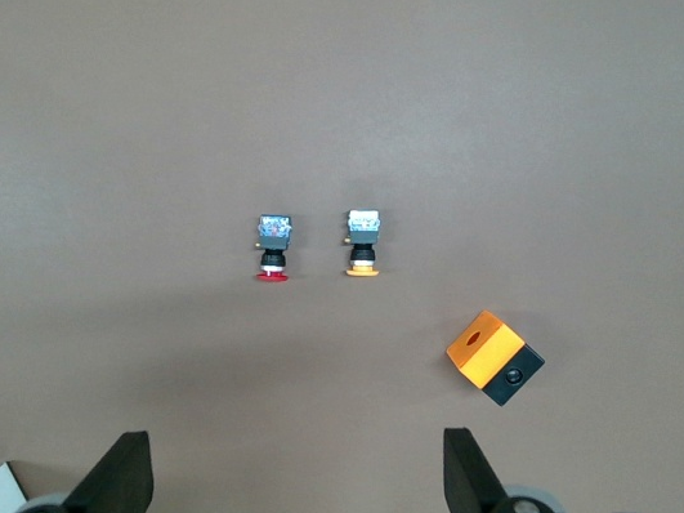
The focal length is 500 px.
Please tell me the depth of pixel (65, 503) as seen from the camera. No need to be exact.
Roughly 4 in.
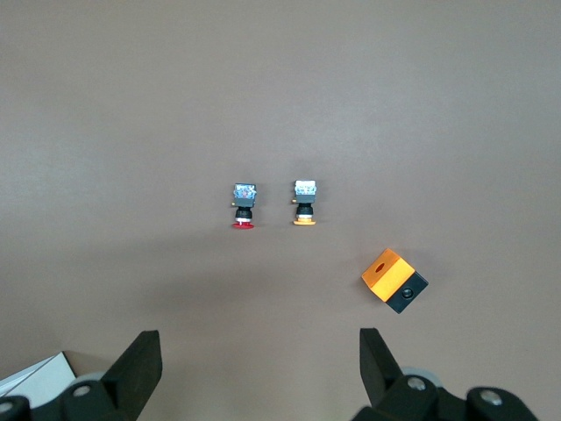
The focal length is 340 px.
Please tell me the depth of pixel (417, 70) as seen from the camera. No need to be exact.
Roughly 23 in.
